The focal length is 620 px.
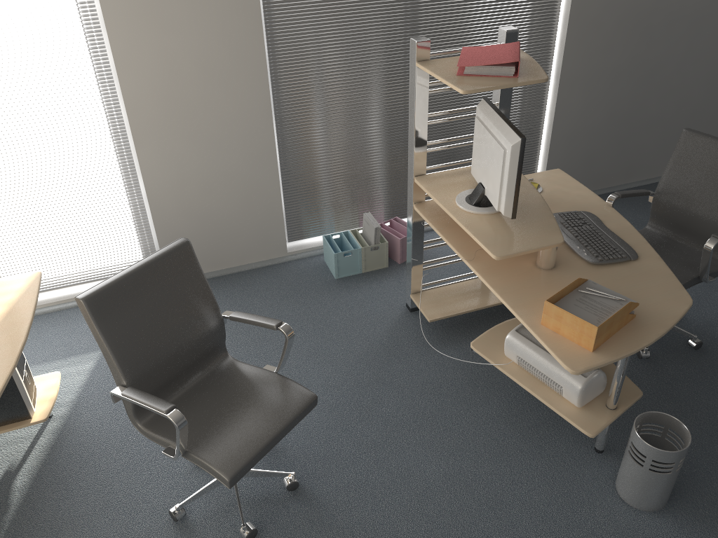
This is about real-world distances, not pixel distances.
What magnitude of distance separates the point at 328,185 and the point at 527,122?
1.51 m

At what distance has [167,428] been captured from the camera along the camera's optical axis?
234cm

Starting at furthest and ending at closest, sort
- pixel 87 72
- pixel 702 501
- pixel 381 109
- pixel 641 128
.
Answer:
1. pixel 641 128
2. pixel 381 109
3. pixel 87 72
4. pixel 702 501

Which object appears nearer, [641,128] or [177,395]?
[177,395]

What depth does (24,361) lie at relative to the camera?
290cm

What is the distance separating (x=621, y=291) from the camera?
260 cm

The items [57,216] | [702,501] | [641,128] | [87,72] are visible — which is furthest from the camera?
[641,128]

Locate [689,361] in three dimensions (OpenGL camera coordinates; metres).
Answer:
(1.75, -0.49, -3.29)

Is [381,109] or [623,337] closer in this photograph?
[623,337]

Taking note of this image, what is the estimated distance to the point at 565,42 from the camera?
411 cm

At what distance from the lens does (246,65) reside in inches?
137

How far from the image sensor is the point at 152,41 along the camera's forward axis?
10.7ft

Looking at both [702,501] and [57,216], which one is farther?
[57,216]

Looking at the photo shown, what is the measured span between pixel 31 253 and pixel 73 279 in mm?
285

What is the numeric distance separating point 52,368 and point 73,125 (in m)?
1.33

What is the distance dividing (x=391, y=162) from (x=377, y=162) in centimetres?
10

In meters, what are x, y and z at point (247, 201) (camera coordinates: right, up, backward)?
(-0.70, 0.43, -3.91)

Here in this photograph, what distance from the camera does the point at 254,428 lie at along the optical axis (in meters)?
2.27

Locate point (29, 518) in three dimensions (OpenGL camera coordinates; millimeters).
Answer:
(-1383, -1050, -2612)

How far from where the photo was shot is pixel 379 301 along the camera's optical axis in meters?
3.81

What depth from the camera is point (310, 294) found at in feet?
12.8

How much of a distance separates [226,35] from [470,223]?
171cm

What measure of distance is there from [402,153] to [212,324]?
2.15 meters
